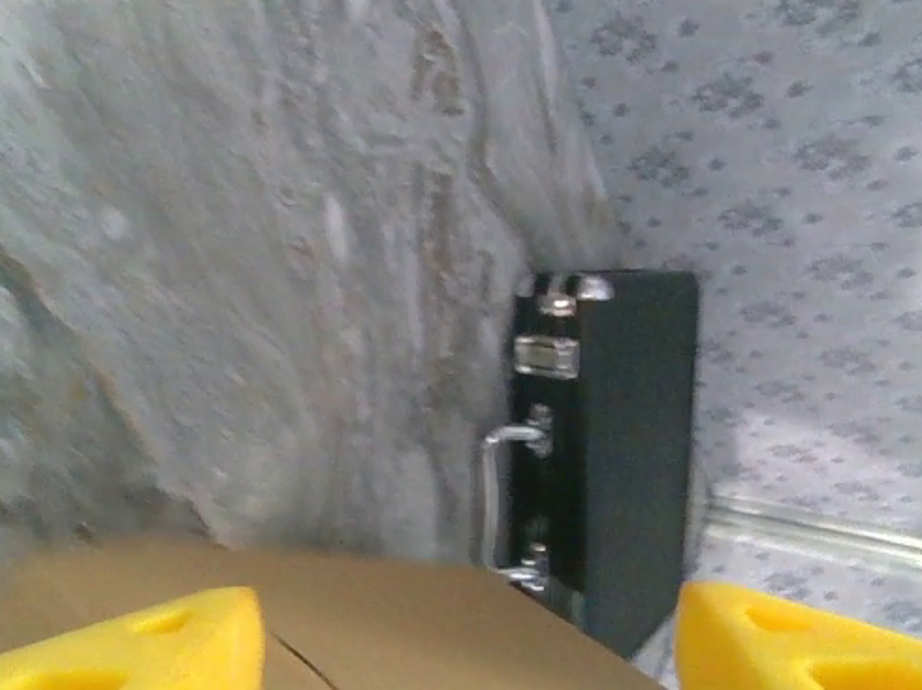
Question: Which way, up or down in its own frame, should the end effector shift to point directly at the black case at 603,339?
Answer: down

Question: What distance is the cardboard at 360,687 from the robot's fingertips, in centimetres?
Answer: around 13.5 cm

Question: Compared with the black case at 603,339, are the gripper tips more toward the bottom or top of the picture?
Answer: bottom

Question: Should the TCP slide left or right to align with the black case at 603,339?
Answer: right

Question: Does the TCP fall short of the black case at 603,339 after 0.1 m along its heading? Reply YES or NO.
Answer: YES

